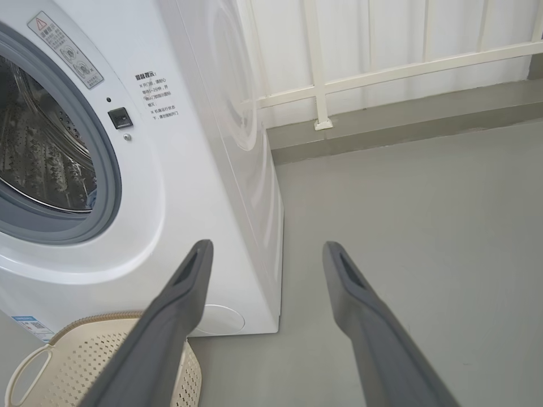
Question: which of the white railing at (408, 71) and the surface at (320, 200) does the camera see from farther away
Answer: The white railing at (408, 71)

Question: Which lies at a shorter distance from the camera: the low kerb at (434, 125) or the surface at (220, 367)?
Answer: The surface at (220, 367)

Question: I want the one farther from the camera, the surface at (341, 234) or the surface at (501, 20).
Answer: The surface at (501, 20)

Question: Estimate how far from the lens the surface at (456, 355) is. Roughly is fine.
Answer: Approximately 45cm

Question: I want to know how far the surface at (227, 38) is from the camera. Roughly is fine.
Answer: Approximately 43cm

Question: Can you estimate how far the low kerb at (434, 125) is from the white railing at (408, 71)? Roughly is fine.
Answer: Approximately 22cm

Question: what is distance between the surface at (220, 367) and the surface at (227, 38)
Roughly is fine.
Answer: Approximately 57cm

